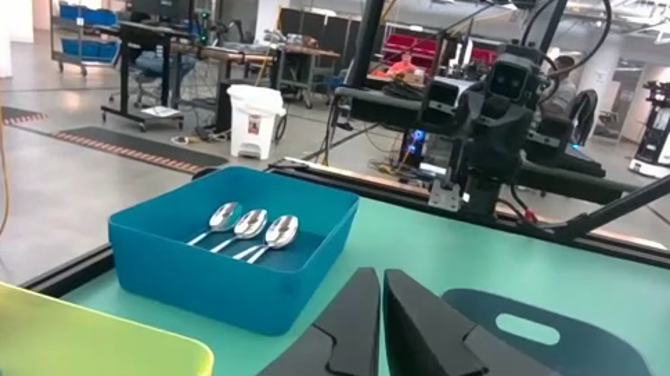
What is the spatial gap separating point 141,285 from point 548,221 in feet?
2.133

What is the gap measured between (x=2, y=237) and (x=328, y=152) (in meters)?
1.765

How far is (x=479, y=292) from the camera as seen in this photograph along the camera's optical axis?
0.350 meters

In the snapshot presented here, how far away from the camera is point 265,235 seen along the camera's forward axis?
0.561 m

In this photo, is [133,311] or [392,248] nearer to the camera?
[133,311]

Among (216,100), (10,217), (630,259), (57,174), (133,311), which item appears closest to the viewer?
(133,311)

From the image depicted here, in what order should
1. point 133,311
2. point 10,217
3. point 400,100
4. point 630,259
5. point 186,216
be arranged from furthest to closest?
point 10,217 > point 400,100 > point 630,259 > point 186,216 > point 133,311

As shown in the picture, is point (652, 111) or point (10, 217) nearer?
point (10, 217)

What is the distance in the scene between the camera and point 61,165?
122.51 inches

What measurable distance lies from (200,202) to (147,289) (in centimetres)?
15.9

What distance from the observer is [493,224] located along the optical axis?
0.741 metres

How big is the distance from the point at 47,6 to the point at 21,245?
449.3cm

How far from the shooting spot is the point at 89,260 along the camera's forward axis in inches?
16.53

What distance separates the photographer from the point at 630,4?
452.2 cm

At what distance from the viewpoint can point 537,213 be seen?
2.631 ft

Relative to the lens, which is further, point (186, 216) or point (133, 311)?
point (186, 216)

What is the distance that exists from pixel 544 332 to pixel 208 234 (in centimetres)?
37.9

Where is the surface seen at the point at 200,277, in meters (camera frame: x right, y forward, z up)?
(-0.113, 0.374, -0.075)

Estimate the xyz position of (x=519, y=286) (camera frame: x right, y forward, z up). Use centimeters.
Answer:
(22.9, 54.6, -12.3)

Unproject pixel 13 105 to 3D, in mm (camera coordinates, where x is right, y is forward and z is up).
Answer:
(-3053, 4294, 779)

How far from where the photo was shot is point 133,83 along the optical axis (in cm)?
491.0

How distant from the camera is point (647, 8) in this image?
14.720 feet

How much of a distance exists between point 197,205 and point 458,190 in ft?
1.700
